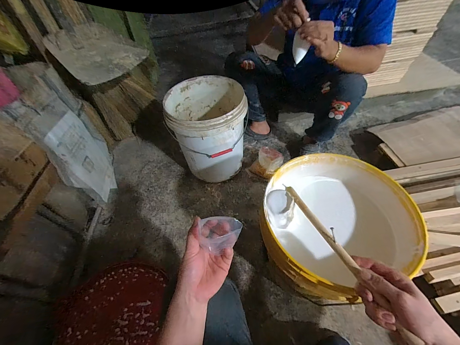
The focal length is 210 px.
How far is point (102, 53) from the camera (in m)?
0.78
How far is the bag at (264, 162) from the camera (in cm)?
96.9
